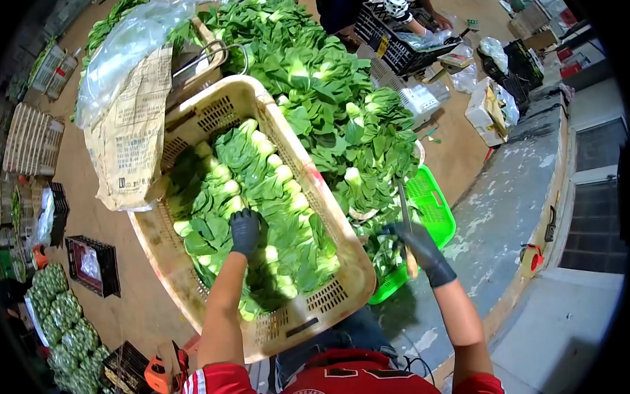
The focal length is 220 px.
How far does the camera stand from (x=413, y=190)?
1.270 m

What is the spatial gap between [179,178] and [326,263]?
554 mm

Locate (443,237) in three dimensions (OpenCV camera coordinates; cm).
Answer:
(79.8, 25.4, 114.8)

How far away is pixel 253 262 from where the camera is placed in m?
0.634

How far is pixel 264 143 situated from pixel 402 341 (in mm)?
949

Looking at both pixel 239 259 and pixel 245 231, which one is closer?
pixel 239 259

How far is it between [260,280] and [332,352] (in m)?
0.336

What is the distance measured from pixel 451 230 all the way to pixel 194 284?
1276 millimetres

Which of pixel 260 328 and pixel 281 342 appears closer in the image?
pixel 281 342

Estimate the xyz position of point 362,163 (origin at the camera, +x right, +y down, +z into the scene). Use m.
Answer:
(0.169, -0.120, 0.748)

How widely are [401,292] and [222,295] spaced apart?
3.250 feet

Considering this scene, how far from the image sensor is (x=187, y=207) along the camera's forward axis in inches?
23.15

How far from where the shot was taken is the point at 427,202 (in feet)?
3.992

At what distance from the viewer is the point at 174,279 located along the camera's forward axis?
17.26 inches

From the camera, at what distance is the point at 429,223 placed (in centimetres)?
127.9

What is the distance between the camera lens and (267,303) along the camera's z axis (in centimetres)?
63.0

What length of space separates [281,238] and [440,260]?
463mm

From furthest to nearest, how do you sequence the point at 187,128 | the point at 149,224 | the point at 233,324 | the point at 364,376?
the point at 187,128 > the point at 149,224 > the point at 233,324 > the point at 364,376

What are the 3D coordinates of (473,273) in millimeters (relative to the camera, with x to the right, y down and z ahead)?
(724, 348, 738)

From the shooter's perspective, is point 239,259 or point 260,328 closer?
point 239,259

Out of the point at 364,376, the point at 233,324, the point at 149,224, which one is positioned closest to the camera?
the point at 364,376

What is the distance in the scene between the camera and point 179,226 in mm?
571

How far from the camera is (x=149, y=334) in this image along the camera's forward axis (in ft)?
3.498
